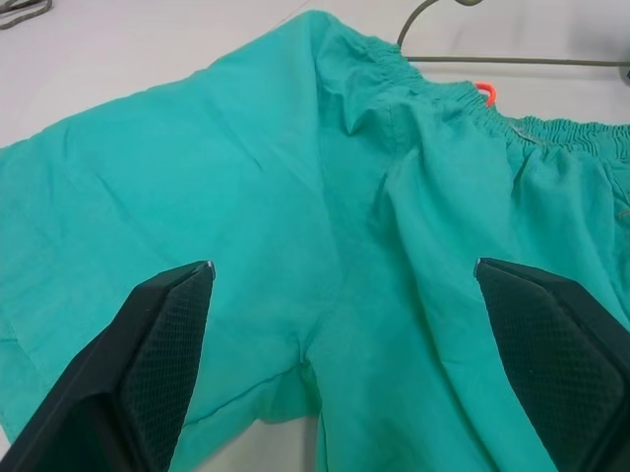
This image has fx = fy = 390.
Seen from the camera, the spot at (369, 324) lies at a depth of 17.8 cm.
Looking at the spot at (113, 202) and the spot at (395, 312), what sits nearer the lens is the spot at (395, 312).
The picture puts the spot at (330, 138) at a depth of 26.0 cm.
